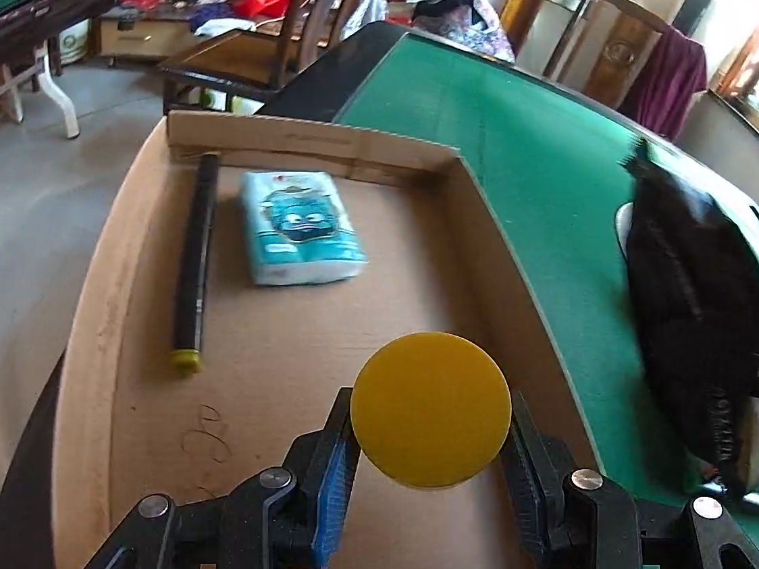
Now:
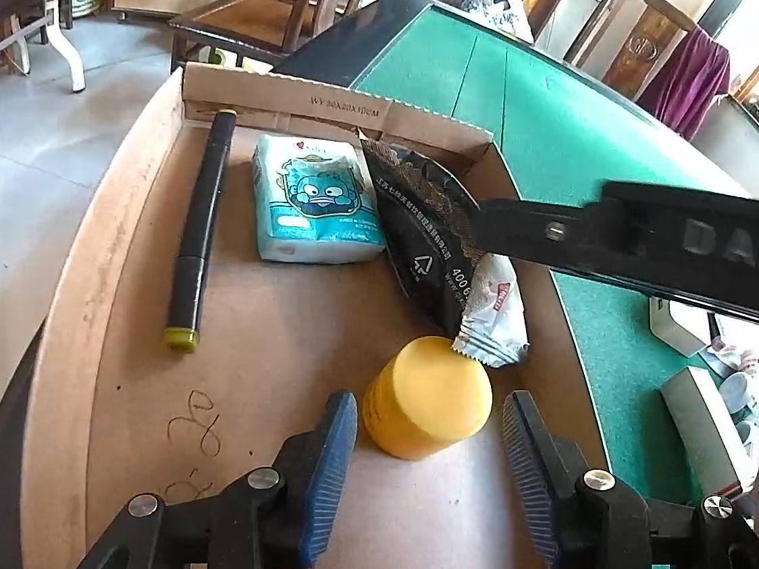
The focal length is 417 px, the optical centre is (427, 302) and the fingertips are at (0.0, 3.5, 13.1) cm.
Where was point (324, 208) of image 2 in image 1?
[308, 233]
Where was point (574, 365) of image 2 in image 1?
[554, 362]
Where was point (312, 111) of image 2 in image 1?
[289, 145]
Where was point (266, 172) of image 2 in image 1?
[252, 205]
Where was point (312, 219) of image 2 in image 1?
[298, 244]
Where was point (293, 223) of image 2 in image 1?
[281, 249]
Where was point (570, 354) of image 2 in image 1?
[549, 353]
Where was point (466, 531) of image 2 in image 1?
[461, 522]
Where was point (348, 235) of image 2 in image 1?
[333, 255]
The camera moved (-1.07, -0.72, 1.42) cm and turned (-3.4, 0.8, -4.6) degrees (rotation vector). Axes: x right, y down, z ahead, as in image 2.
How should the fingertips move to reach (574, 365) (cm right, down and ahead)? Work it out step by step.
In image 1: (554, 362)
Lens distortion: too large to triangulate
Estimated depth ≈ 17.8 cm
Right of the camera ≈ 6.6 cm
Down from the camera ≈ 2.8 cm
From the fingertips = (right, down, depth) - fingertips = (6.6, 2.8, 17.8) - (0.0, 3.5, 13.1) = (6.6, -0.7, 4.7) cm
Between the fingers? no
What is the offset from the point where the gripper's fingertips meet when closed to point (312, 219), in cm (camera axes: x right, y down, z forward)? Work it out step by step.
In image 1: (298, 244)
Lens distortion: small
With the camera's turn undone = (298, 244) rotated by (3.4, -0.8, 4.6) degrees = (296, 208)
Disparity in x = 296 - 312 = -16 px
Pixels from centre = 296 - 427 = -131 px
Depth = (focal length × move right - pixels from centre × move ahead) / disparity = (417 × (-1.07) - (-131) × 1.42) / (-16) = (-446.19 - (-186.02)) / (-16) = -260.17 / (-16) = 16.3 cm
Right of the camera ≈ -4.7 cm
Down from the camera ≈ -3.4 cm
From the fingertips = (right, down, depth) - fingertips = (-4.7, -3.4, 16.3) - (0.0, 3.5, 13.1) = (-4.7, -6.9, 3.2) cm
Between the fingers? no
